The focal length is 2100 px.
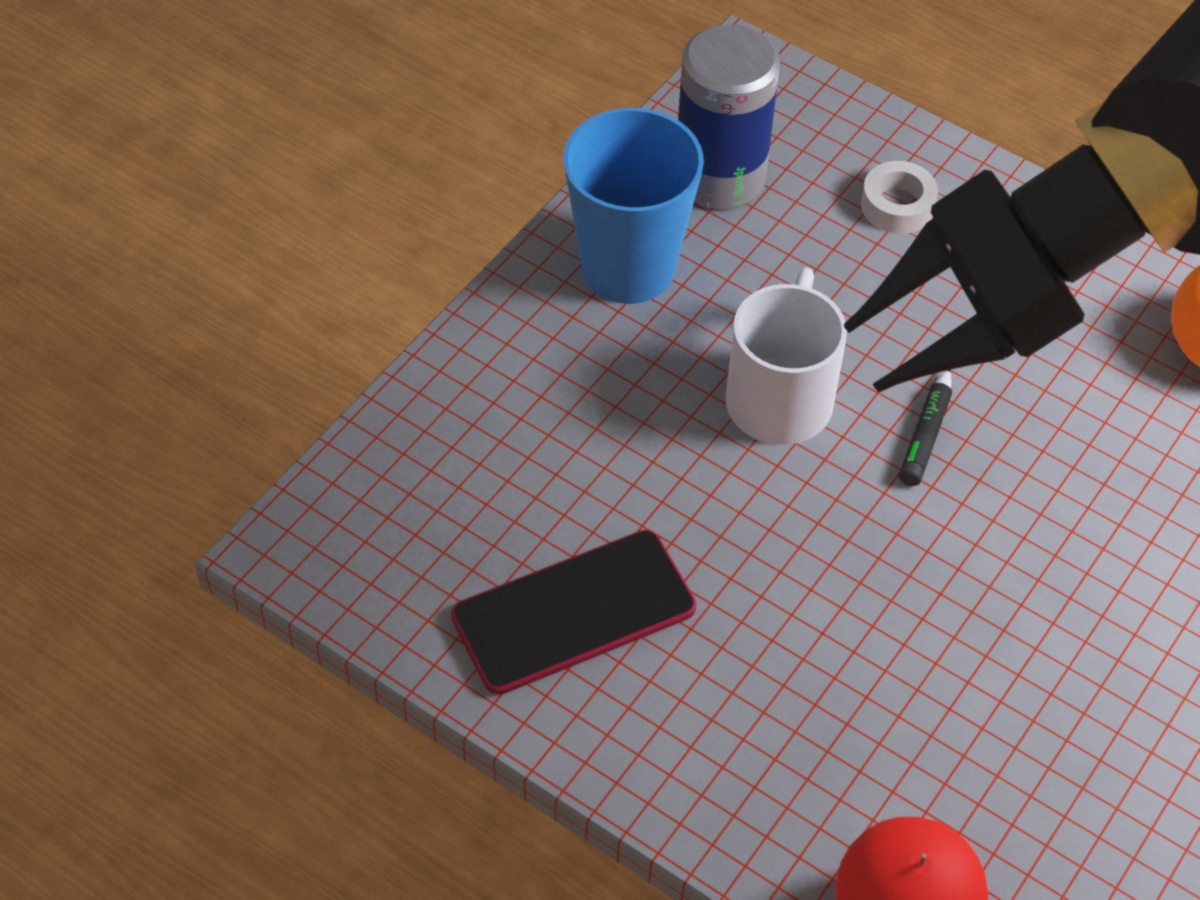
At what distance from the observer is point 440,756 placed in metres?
2.070

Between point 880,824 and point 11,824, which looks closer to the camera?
point 880,824

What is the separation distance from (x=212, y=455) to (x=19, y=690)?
1.088 ft

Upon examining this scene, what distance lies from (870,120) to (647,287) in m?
0.244

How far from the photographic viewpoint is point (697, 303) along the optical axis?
1446 millimetres

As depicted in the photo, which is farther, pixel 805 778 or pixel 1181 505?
pixel 1181 505

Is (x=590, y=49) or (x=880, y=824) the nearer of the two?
(x=880, y=824)

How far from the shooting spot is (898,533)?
1.340m

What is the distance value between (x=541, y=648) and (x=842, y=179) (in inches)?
17.63

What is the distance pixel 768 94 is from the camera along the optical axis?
141.4cm

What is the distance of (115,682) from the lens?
211.0 cm

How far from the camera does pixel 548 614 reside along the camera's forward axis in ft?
4.233

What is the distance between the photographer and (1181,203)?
1015 mm

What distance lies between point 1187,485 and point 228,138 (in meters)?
1.495

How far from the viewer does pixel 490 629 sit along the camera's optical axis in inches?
50.53

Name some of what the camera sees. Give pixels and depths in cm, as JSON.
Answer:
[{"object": "can", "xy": [730, 110], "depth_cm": 141.0}, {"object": "mug", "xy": [785, 342], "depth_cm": 140.0}]

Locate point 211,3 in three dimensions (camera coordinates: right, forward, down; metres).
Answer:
(-0.495, 2.678, -0.568)

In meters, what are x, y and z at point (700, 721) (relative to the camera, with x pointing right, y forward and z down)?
(0.060, 1.259, 0.163)
